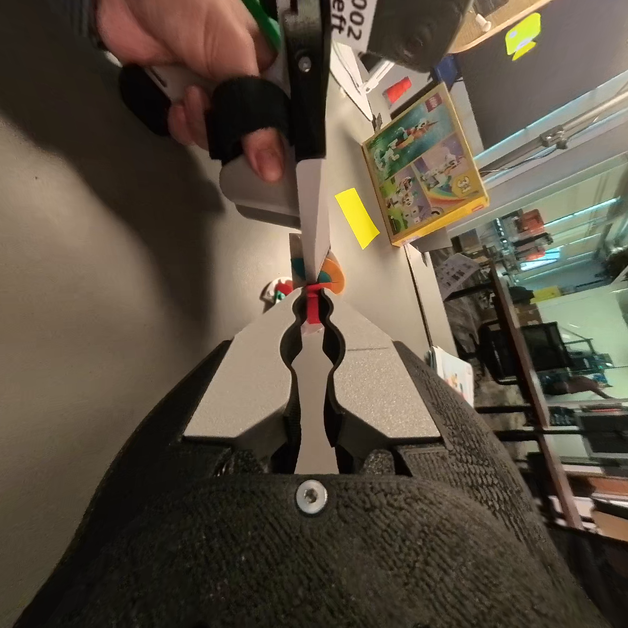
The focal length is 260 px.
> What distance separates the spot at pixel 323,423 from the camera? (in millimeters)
204 mm
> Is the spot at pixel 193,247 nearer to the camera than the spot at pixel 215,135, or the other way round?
the spot at pixel 215,135
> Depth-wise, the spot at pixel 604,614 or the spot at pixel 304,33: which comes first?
the spot at pixel 304,33
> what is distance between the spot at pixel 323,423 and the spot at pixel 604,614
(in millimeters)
2115 mm
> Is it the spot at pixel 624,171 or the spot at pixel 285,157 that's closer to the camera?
the spot at pixel 285,157
